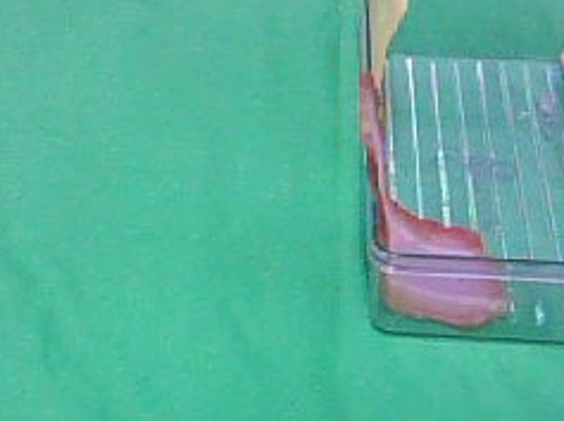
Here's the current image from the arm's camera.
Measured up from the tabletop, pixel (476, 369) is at 0.000m.
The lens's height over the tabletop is 0.361m.
